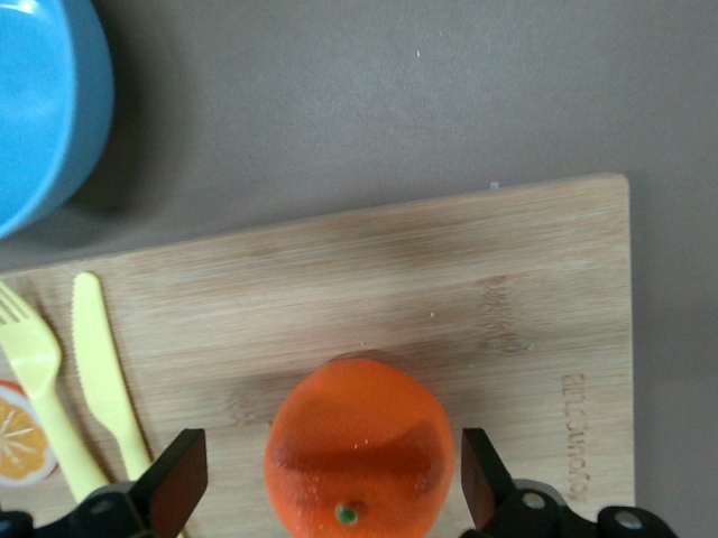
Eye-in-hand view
Suppose a robot must pull the orange at (28, 460), not push it, so it ends up further off-centre in the image. Which side of the orange at (28, 460) should the gripper hold, left or right?
left
Is the cutting board at (491, 294) closer to the image's right edge than to its left edge?
yes
Would a small move of the gripper to the camera's left take it farther from the orange at (28, 460)?
no
To move the cutting board at (491, 294) toward the middle of the image, do I slide it right or left?
left
